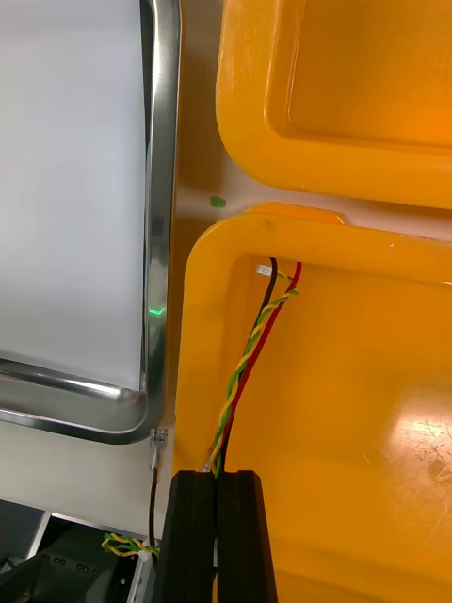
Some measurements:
Farther one, point (x=36, y=275) or point (x=203, y=50)? Answer in JSON. Answer: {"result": "point (x=36, y=275)"}
Who's farther from the camera here, point (x=322, y=311) or point (x=308, y=216)? Answer in JSON. Answer: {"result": "point (x=322, y=311)"}
How far back from the lens is point (x=168, y=394)? Report lengths in m. Round it. Answer in JSON. Answer: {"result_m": 0.24}
